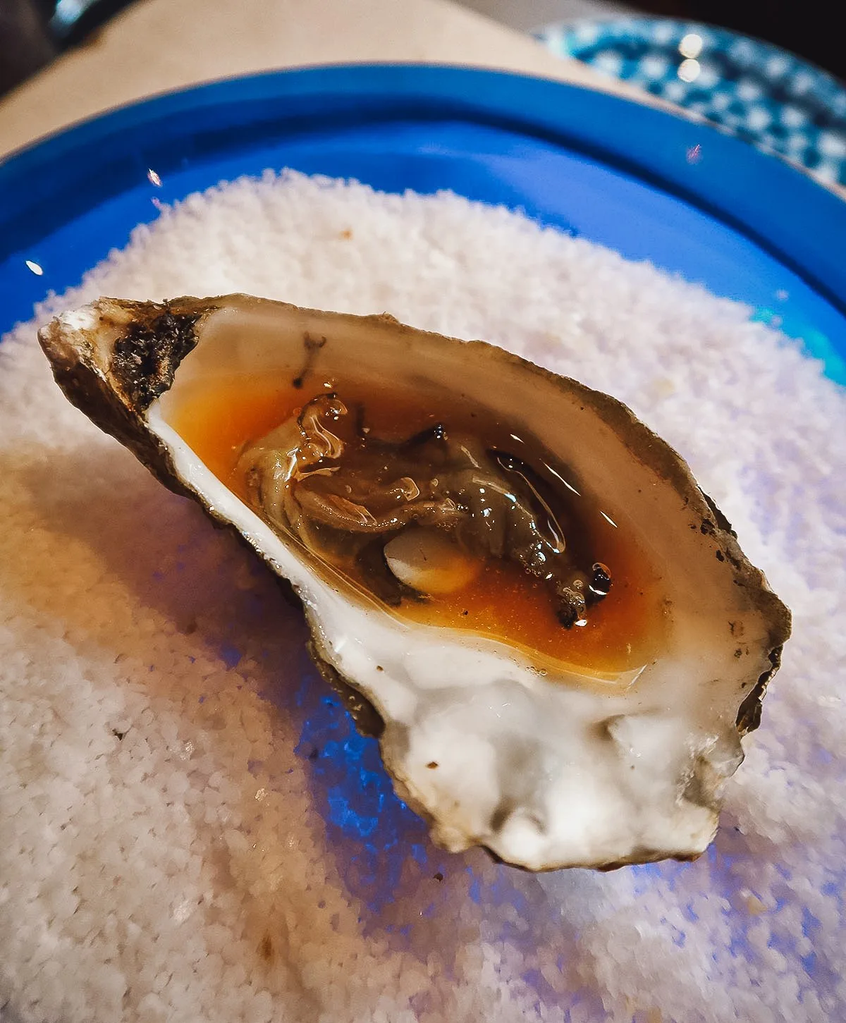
viewer distance to the oyster located at (464, 560) - 118 mm
true length of the white inner shell located at (487, 689) - 78 mm
width of the oyster located at (464, 560) in scene - 46 mm
